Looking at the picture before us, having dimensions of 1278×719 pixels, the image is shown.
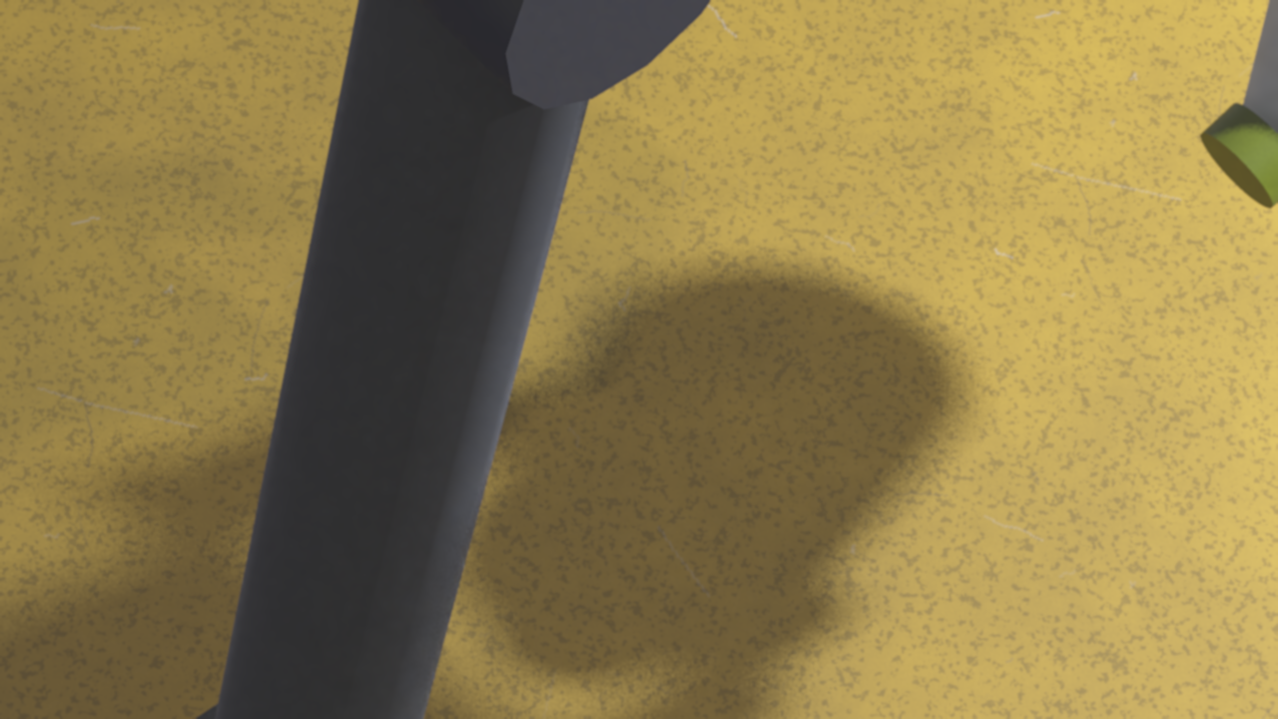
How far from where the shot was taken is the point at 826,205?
1.39m

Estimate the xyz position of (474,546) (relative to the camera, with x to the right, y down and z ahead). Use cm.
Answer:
(-5.3, 6.0, 129.2)

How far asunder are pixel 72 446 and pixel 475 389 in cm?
46.3

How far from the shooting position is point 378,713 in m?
0.95

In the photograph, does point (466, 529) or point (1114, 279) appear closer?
point (466, 529)

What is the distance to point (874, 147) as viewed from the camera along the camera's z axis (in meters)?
1.41

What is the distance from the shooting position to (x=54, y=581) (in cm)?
126.7

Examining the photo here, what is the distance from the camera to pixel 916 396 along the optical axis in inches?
53.05

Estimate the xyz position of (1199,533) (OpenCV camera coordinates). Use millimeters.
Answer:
(185, 57, 1328)

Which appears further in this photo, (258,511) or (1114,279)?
(1114,279)

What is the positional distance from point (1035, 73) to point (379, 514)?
602mm

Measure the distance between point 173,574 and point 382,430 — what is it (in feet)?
1.39

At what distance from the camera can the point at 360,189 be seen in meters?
0.82

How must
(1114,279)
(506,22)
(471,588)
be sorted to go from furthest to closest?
(1114,279) > (471,588) > (506,22)

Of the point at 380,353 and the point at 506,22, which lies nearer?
the point at 506,22

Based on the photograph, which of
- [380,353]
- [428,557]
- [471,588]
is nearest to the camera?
[380,353]

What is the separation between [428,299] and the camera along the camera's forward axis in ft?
2.73

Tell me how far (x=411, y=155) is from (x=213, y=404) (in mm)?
524

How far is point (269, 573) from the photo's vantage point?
921 millimetres

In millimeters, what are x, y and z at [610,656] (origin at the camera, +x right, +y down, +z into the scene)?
(-9, 94, 1274)

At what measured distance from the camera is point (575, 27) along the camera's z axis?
0.76 m

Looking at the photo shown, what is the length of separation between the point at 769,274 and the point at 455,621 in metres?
0.18

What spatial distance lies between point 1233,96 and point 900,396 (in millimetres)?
190
